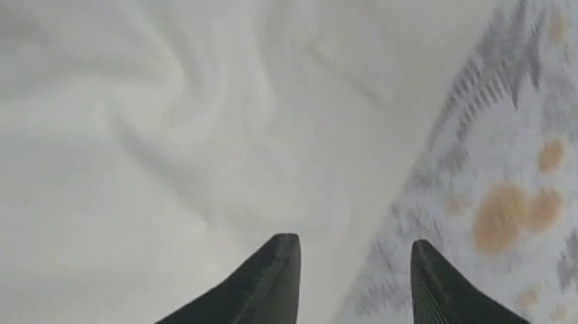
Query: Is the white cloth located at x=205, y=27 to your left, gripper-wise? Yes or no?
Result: Yes
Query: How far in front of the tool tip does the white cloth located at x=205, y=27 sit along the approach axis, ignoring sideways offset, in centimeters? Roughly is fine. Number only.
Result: 13
